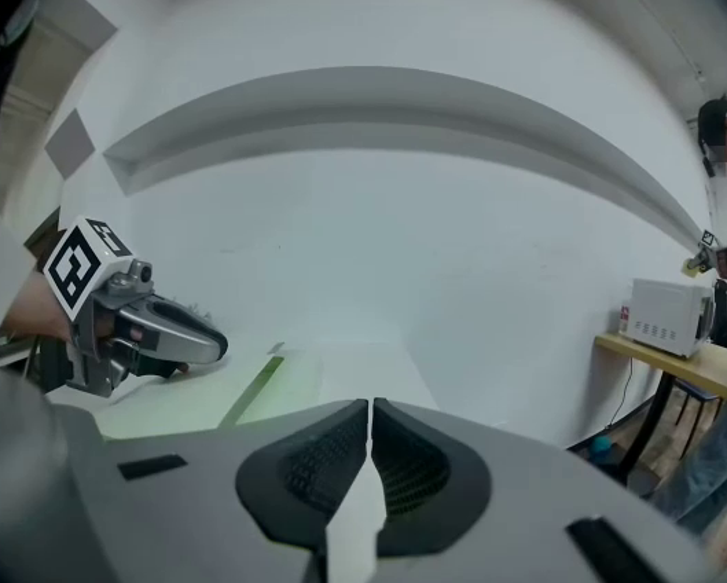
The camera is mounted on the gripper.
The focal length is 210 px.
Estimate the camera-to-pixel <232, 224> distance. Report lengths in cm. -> Around 57.2 centimetres
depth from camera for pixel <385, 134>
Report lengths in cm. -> Around 54.1 centimetres
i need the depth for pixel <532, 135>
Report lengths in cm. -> Around 51.0 centimetres
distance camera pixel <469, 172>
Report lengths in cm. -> Around 54.6 centimetres
